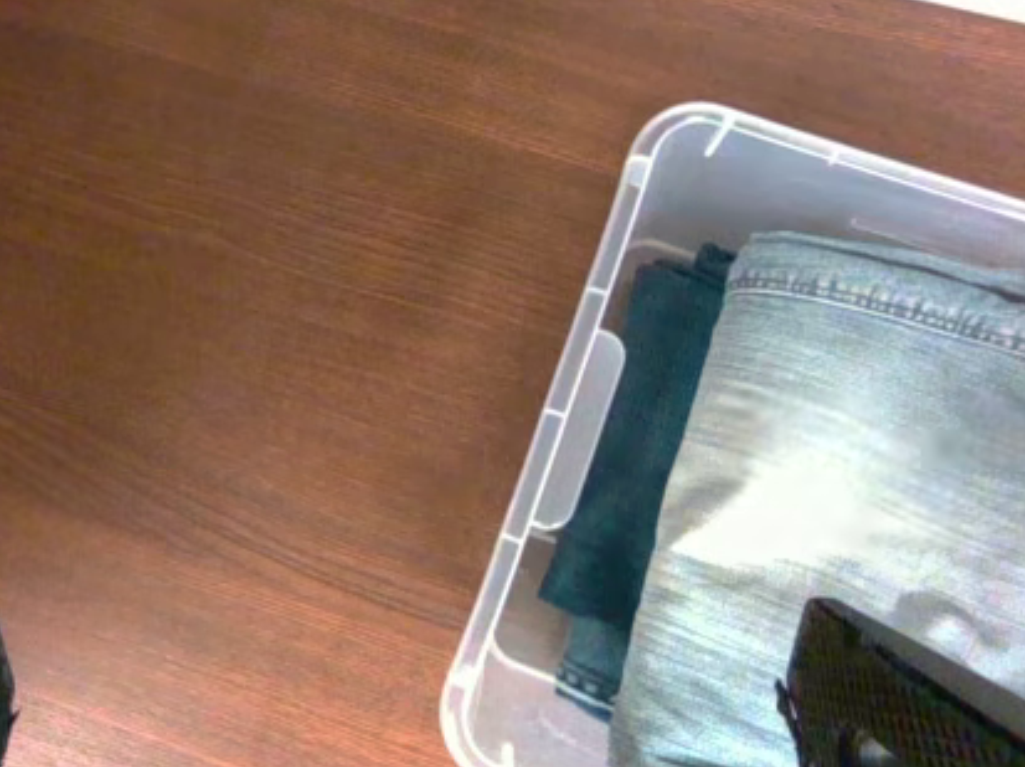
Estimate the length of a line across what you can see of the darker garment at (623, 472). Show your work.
True size ≈ 22.1 cm
Endpoints: (564, 693), (680, 261)
Apparent size = √((680 - 564)² + (693 - 261)²) = 447 px
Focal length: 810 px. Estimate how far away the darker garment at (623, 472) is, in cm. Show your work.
Depth = focal length × true size / apparent size = 810 × 22.1 / 447 = 40.0 cm
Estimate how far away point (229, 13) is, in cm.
49.7
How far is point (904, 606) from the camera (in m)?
0.32
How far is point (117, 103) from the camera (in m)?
0.49
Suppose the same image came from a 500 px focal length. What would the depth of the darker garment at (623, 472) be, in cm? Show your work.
Depth = focal length × true size / apparent size = 500 × 22.1 / 447 = 24.7 cm
